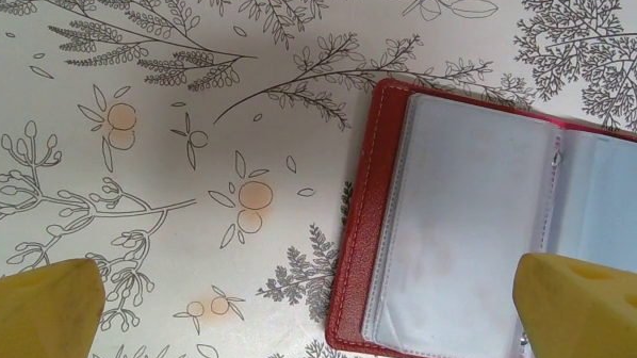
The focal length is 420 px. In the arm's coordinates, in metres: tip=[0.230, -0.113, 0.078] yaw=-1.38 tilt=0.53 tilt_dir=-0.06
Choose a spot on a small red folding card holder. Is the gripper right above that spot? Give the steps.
Small red folding card holder: pixel (356, 256)
Going straight down, the gripper lands at: (282, 222)
Offset right in the picture ≈ 0.027 m
Offset up in the picture ≈ -0.012 m
Picture right, in the arm's axes = (cos(yaw), sin(yaw)) = (cos(-1.38), sin(-1.38)) = (0.190, -0.982)
Picture up, in the arm's axes = (-sin(yaw), cos(yaw)) = (0.982, 0.190)
Move = offset right × picture right + offset up × picture up = 0.027 × (0.190, -0.982) + (-0.012) × (0.982, 0.190) = (-0.007, -0.029) m
New position = tip + move = (0.230, -0.113) + (-0.007, -0.029) = (0.223, -0.142) m
Length of the move = √((-0.007)² + (-0.029)²) = 0.030 m
Lined up (within 0.02 m)? 0.030 ≥ 0.02, so no
